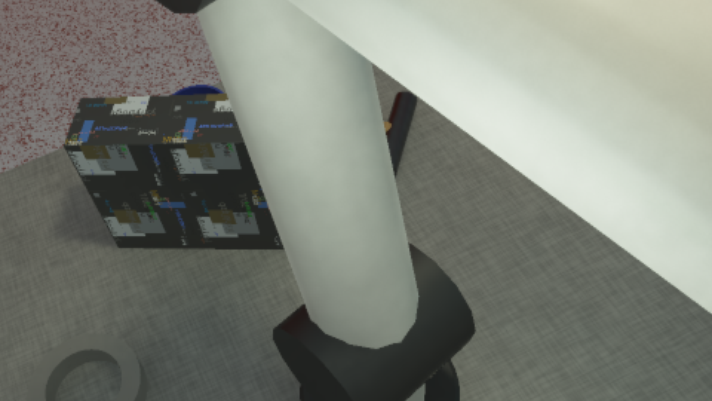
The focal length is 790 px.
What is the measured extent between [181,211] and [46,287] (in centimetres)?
18.2

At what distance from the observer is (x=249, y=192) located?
0.76m

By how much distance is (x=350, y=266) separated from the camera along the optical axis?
1.636ft

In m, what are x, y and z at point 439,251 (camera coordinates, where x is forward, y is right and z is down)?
(0.820, 0.084, 0.053)

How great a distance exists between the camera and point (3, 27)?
2610 millimetres

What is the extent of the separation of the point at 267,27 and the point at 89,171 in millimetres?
433

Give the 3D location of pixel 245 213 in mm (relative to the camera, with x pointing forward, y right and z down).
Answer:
(786, -111, 13)

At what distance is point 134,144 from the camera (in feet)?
2.34

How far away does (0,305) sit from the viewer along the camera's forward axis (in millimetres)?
814

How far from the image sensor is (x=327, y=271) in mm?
502

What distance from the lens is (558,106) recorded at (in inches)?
10.02

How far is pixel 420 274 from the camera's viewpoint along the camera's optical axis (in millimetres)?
589
